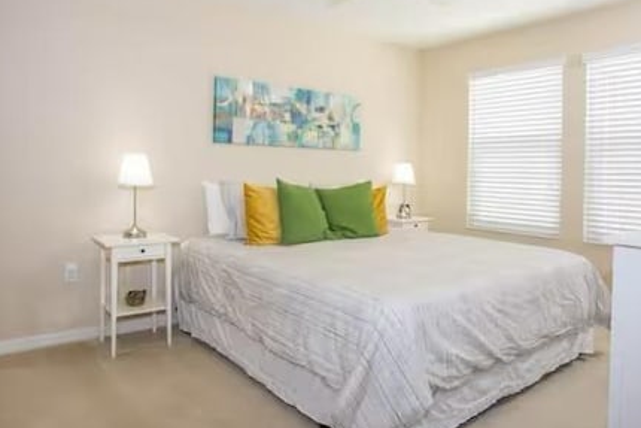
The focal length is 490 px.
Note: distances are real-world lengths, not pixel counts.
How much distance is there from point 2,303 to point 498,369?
2877 mm

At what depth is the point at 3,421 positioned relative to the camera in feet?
7.25

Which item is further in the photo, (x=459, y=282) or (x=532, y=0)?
(x=532, y=0)

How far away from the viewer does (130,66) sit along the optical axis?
3314 mm

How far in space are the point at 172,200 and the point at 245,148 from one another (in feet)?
2.45

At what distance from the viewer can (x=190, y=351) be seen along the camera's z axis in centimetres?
312

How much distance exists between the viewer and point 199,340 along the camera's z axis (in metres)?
3.27

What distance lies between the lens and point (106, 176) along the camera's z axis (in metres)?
3.28

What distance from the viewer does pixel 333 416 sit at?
2.10 meters

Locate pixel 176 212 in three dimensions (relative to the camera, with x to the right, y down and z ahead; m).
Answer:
(-1.08, -0.02, 3.61)

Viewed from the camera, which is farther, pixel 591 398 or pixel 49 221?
pixel 49 221

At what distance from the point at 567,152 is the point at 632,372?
303cm

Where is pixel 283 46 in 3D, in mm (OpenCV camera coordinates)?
(-318, -1439, 4092)

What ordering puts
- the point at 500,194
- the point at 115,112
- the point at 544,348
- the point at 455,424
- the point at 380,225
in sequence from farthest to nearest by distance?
the point at 500,194 > the point at 380,225 > the point at 115,112 > the point at 544,348 > the point at 455,424

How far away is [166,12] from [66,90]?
0.93m

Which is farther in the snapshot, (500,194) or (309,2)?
(500,194)

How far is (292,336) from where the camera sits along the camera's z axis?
2.30 meters

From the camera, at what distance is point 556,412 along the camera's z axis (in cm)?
243

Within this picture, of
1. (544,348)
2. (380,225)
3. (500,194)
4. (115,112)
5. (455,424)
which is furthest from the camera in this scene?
(500,194)

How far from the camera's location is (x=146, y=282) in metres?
3.48

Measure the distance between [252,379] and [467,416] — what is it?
3.62ft

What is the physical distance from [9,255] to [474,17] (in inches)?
155

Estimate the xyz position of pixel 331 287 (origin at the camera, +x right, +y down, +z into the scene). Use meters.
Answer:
(0.05, 0.33, 2.24)
